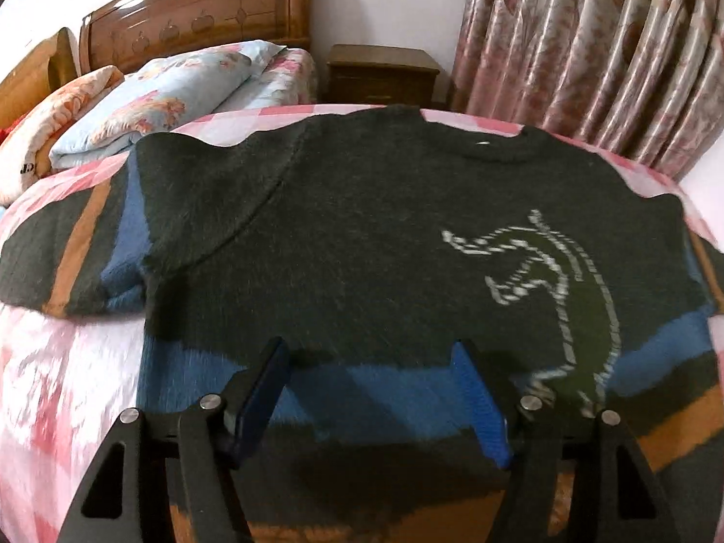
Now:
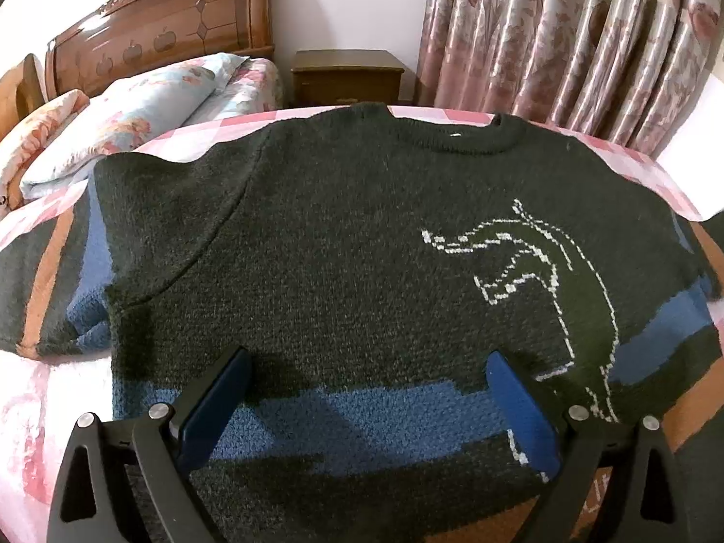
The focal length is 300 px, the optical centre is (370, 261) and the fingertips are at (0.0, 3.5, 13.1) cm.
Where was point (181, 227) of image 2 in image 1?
[221, 206]
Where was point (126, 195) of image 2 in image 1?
[167, 172]
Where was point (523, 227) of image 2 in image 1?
[538, 237]
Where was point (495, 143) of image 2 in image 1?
[521, 154]
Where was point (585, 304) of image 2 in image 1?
[589, 314]
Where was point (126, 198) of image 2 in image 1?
[166, 175]
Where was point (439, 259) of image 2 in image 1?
[456, 258]
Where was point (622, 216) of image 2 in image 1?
[635, 236]
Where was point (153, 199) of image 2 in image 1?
[194, 178]
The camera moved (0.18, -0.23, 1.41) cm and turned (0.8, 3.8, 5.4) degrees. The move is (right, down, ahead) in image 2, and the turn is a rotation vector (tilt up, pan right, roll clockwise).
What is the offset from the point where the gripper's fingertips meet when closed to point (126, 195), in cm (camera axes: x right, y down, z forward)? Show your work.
In image 1: (167, 172)
Lens distortion: too large to triangulate
Depth ≈ 14.3 cm
Right of the camera ≈ -15.8 cm
Down from the camera ≈ -4.3 cm
Offset = (right, down, depth) − fingertips = (-15.8, -4.3, 14.3) − (0.0, 3.5, 13.1) = (-15.8, -7.8, 1.2) cm
Between the fingers? no
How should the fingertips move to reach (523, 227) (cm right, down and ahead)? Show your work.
In image 1: (538, 237)
Lens distortion: too large to triangulate
Depth ≈ 16.9 cm
Right of the camera ≈ 9.6 cm
Down from the camera ≈ -2.1 cm
Offset = (right, down, depth) − fingertips = (9.6, -2.1, 16.9) − (0.0, 3.5, 13.1) = (9.6, -5.6, 3.8) cm
Between the fingers? no
